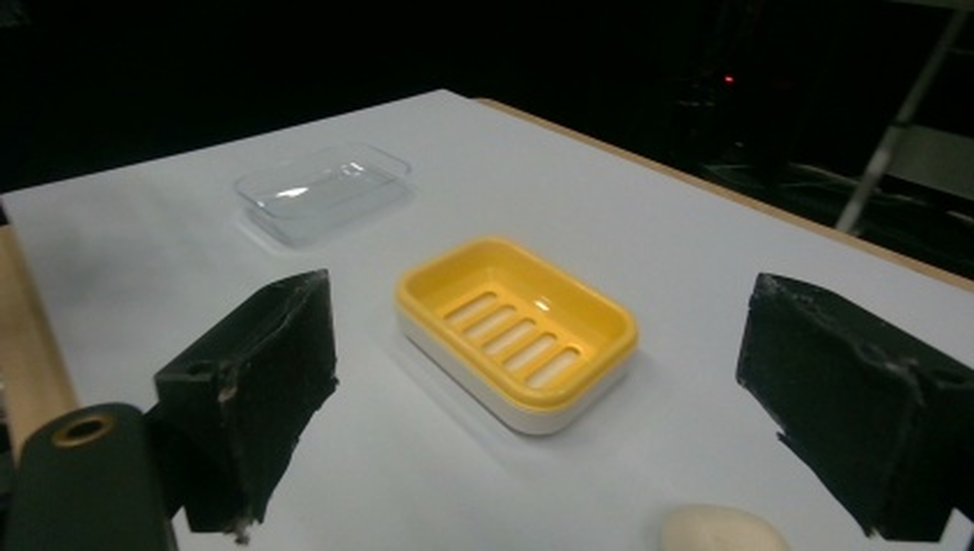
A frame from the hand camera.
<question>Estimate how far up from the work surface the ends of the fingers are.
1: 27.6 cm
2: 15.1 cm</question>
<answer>2</answer>
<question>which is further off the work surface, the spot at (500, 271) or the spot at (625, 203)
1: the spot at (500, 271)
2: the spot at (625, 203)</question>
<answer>1</answer>
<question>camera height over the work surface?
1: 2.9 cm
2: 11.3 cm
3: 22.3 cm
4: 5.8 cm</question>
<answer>3</answer>
